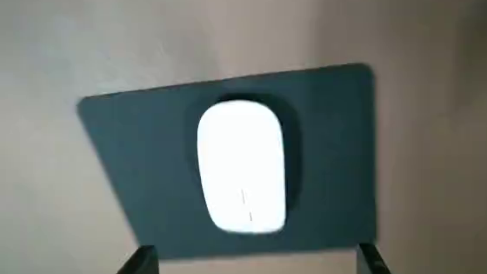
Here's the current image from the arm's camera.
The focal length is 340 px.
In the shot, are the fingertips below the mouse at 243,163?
Yes.
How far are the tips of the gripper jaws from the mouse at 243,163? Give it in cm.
9.0cm.
